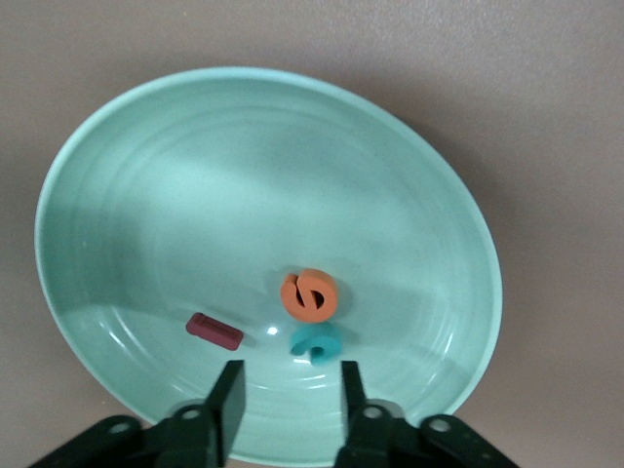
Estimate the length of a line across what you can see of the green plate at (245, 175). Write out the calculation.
True span ≈ 18.8 cm
Edges: (50, 169), (488, 363)
Span in the image = √((488 − 50)² + (363 − 169)²) = 479 px
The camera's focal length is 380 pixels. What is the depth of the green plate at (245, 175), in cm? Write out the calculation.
Depth = focal length × true span ÷ span in the image = 380 × 18.8 ÷ 479 = 14.9 cm
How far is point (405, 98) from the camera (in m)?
0.14
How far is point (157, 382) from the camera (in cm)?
20.5
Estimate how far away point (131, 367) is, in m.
0.20
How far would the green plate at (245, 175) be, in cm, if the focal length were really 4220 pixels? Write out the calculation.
Depth = focal length × true span ÷ span in the image = 4220 × 18.8 ÷ 479 = 165.6 cm
